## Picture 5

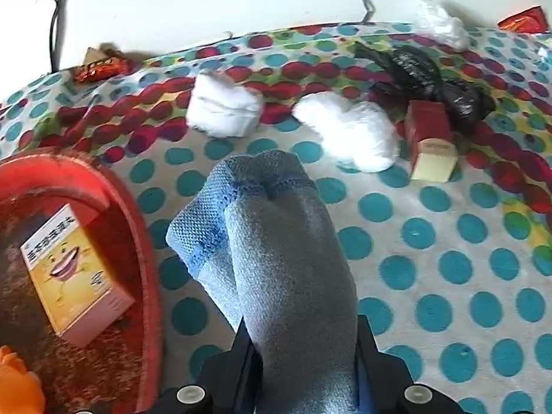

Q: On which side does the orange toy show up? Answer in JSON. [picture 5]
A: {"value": "left"}
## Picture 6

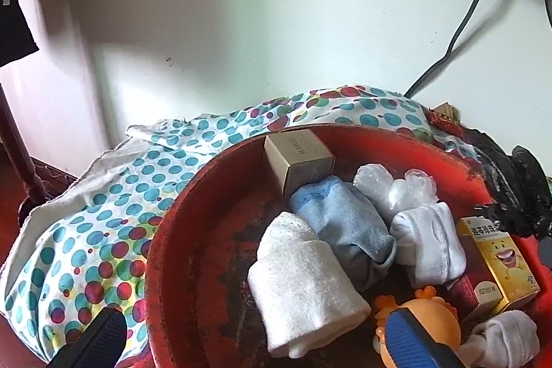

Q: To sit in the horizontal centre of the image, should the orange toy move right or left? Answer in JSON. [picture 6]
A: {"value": "left"}
